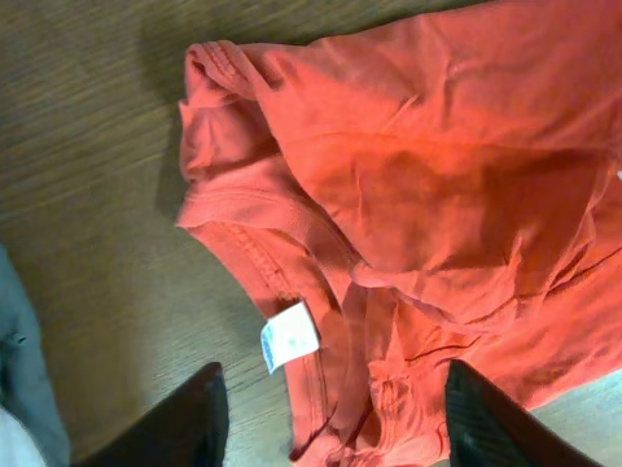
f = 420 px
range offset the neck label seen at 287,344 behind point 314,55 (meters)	0.054
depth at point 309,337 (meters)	0.264
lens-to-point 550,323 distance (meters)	0.262
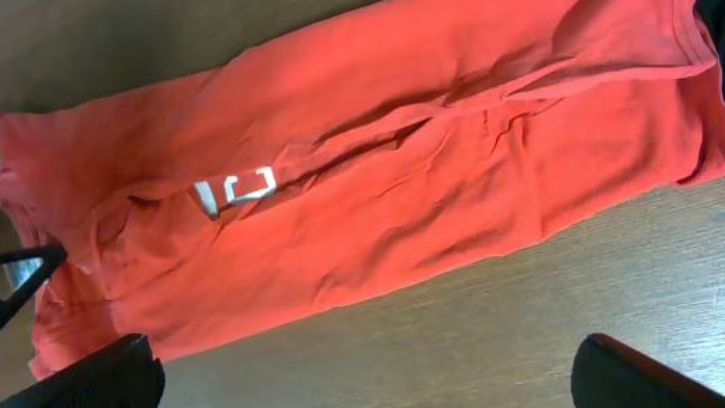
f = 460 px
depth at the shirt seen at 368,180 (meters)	0.379
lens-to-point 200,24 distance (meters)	0.424
